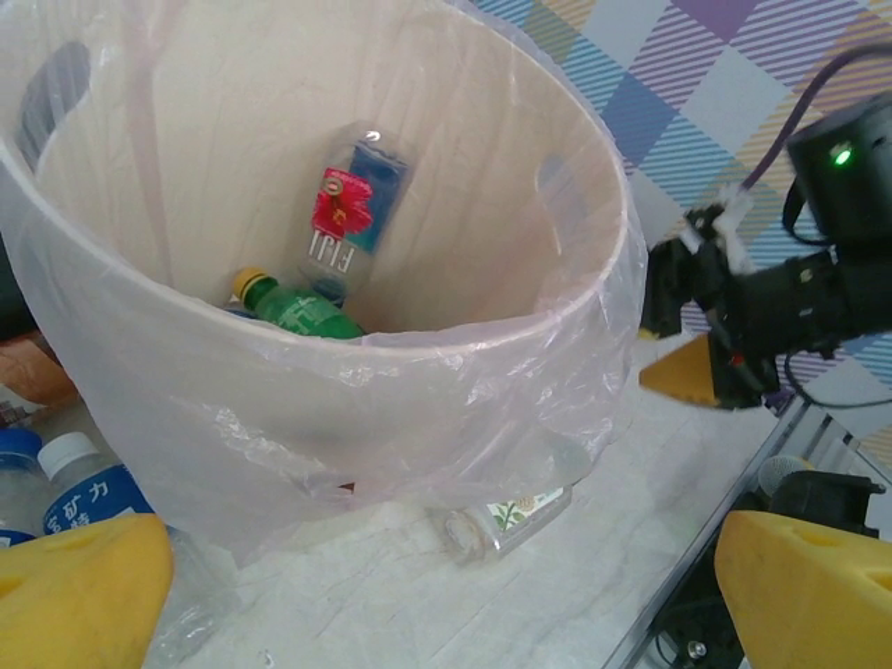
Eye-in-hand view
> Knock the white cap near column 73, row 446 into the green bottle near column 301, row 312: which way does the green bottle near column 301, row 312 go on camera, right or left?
right
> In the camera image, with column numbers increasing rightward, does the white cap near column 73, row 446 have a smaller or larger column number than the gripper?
smaller
